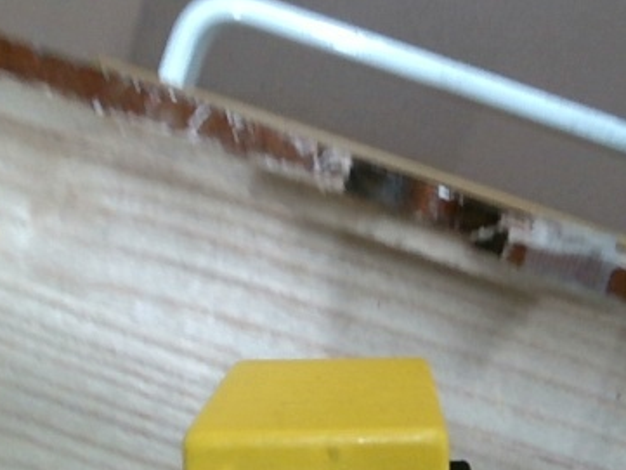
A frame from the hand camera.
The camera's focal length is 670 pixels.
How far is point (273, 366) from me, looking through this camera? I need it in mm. 159 mm
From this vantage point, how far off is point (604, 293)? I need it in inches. 5.9 in
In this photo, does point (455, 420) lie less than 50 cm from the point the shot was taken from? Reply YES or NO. YES
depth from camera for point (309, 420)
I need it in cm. 12.6 cm
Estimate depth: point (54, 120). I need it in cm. 17.5 cm
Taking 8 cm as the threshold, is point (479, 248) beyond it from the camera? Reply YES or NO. YES
